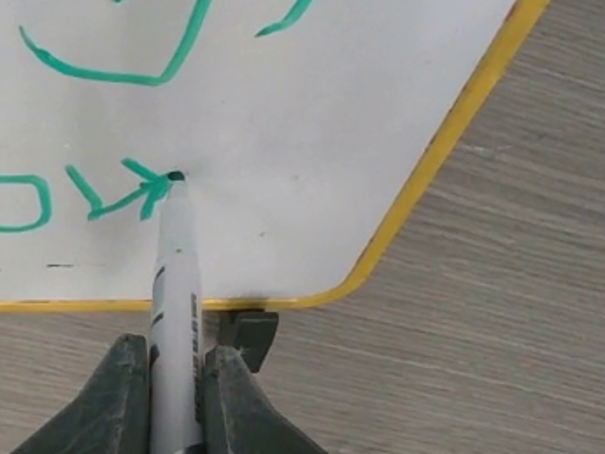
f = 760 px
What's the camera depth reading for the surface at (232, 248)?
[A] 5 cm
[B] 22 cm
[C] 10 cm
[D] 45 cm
[B] 22 cm

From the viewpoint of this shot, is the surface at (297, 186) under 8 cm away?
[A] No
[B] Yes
[A] No

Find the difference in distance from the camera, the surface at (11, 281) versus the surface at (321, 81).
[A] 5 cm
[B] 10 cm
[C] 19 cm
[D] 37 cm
[A] 5 cm

